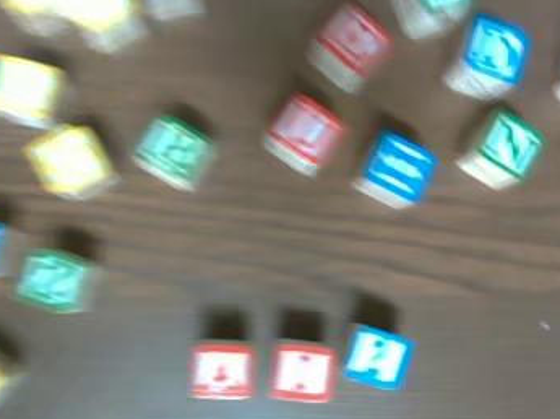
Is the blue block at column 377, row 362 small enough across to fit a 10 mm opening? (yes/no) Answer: No
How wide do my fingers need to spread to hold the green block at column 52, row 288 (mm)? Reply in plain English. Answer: About 38 mm, judging by the image.
